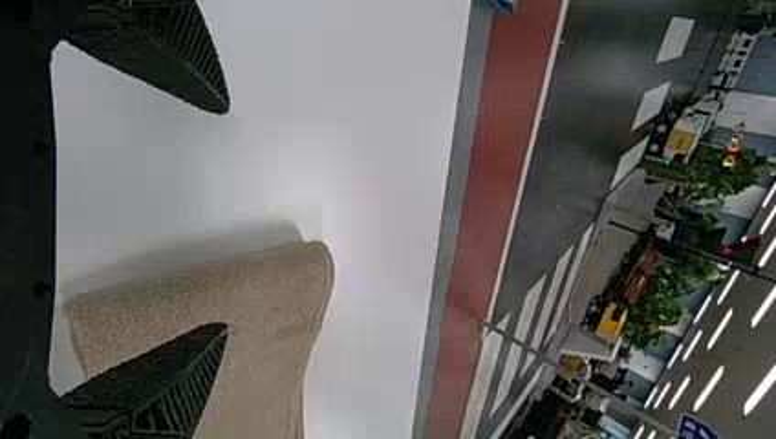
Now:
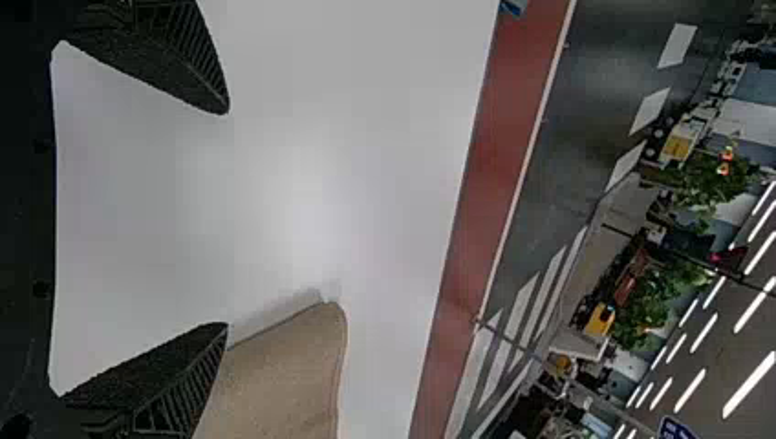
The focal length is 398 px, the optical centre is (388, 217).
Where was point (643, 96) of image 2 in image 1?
[643, 91]
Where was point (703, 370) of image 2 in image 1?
[722, 366]
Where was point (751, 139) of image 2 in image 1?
[756, 131]
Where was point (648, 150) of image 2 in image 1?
[652, 146]
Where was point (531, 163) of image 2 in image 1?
[533, 163]
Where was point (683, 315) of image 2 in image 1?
[697, 311]
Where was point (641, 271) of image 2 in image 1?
[651, 269]
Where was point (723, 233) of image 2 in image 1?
[734, 226]
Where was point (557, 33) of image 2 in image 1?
[551, 31]
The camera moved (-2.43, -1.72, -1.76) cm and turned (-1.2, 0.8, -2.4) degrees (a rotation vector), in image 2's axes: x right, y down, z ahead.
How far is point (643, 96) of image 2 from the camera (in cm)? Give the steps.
Same point in image 1: (643, 91)
Lens distortion: small
Without the rotation = (643, 91) rotated by (1.2, -0.8, 2.4) degrees = (642, 94)
Parallax in y = 94 − 96 = -2 px, too small to triangulate
Depth by eye ≈ 521.3 cm
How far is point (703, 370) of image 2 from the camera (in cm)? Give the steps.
Same point in image 1: (722, 366)
Lens distortion: small
Without the rotation = (722, 366) rotated by (1.2, -0.8, 2.4) degrees = (704, 368)
Parallax in y = 368 − 370 = -2 px, too small to triangulate
Depth by eye ≈ 666.4 cm
